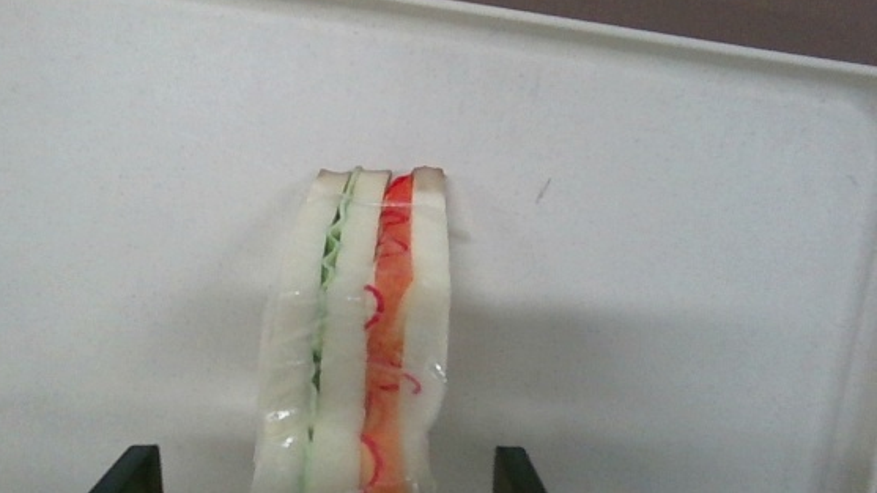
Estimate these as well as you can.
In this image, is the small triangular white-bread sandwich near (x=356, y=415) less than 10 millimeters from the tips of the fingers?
No.
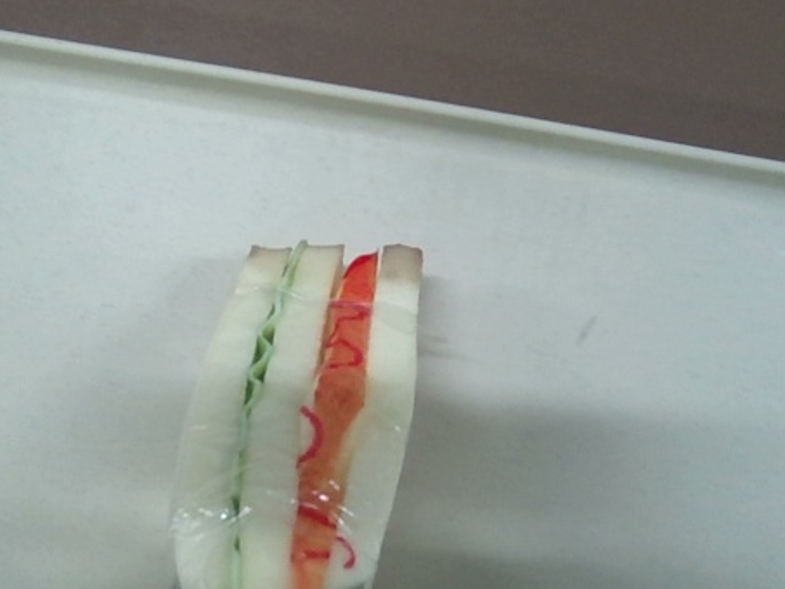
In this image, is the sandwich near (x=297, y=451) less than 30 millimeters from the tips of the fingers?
No.
